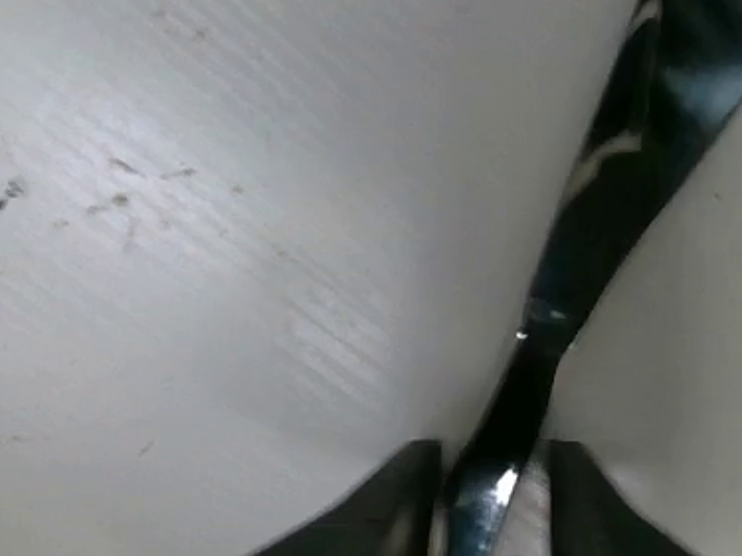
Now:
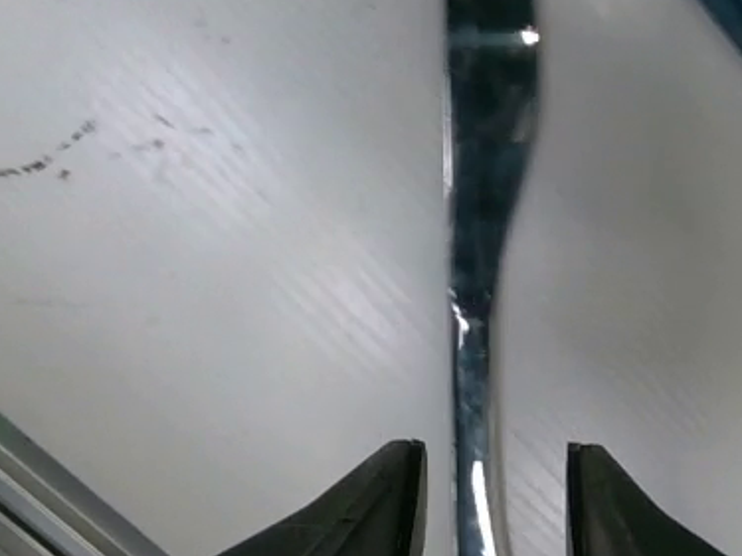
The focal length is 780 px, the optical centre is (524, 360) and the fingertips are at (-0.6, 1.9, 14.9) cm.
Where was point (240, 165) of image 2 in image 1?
[245, 215]
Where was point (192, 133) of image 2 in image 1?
[169, 178]
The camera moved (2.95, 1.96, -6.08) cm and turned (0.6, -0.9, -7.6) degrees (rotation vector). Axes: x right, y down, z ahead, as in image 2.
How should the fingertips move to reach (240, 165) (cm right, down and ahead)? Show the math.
Same point in image 1: (245, 215)
Lens distortion: small
Corrected for the turn = (245, 215) rotated by (-0.6, 0.9, 7.6) degrees = (280, 190)
Parallax in x = 280 - 240 = 40 px
Pixels from centre = 280 - 524 = -244 px
Depth = (focal length * move right - pixels from centre * move ahead) / parallax = (780 * 2.95 - (-244) * (-6.08)) / 40 = (2301 - 1483.52) / 40 = 817.48 / 40 = 20.4 cm
Right of the camera = (x - centre x) * depth / focal length = (240 - 524) * 20.4 / 780 = -7.4 cm
Down from the camera = (y - centre y) * depth / focal length = (165 - 360) * 20.4 / 780 = -5.1 cm
Offset = (right, down, depth) - fingertips = (-7.4, -5.1, 20.4) - (-0.6, 1.9, 14.9) = (-6.8, -7.0, 5.5) cm
Between the fingers? no
